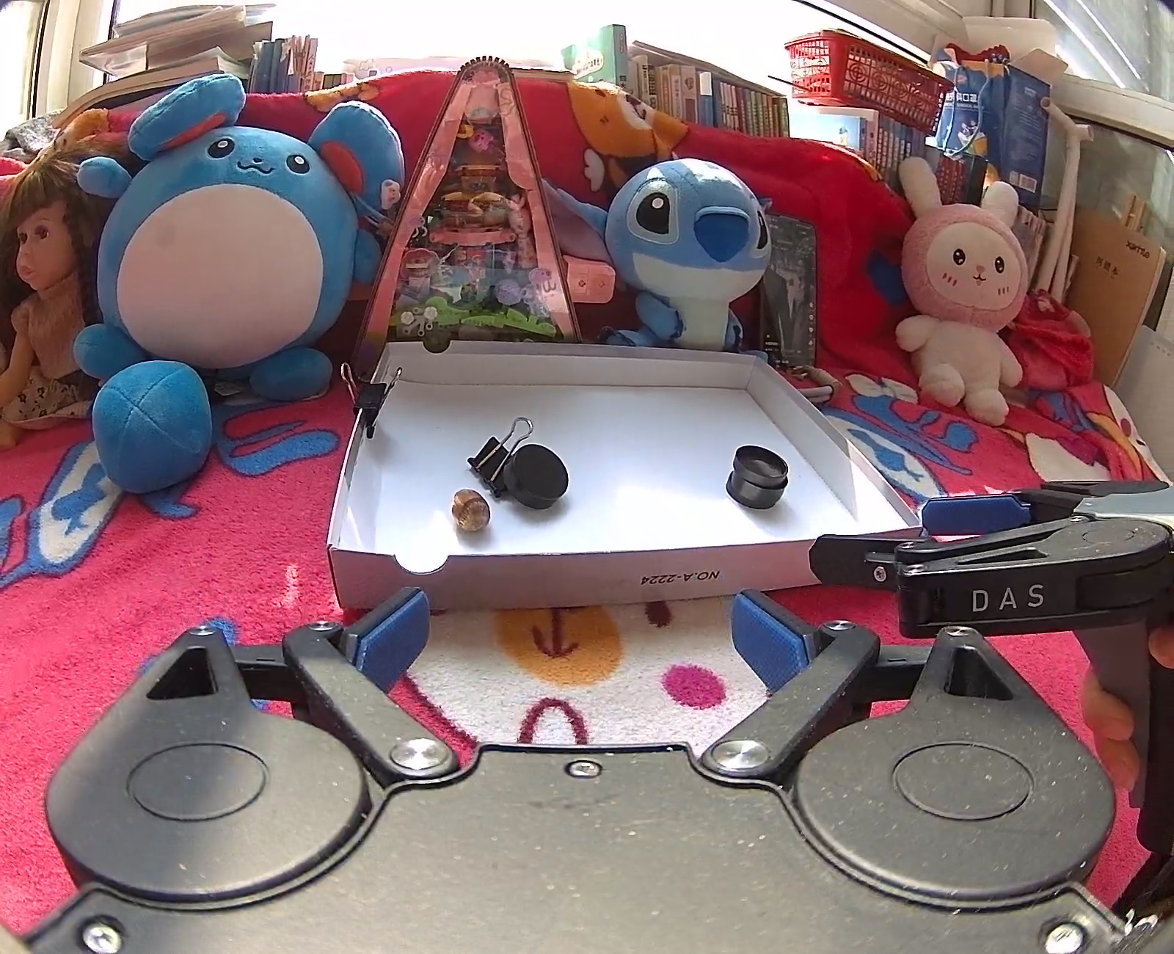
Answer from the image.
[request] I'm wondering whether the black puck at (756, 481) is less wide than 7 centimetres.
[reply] yes
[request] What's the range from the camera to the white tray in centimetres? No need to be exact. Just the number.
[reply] 38
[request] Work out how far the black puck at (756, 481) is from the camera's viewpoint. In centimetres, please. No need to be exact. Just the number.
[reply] 31
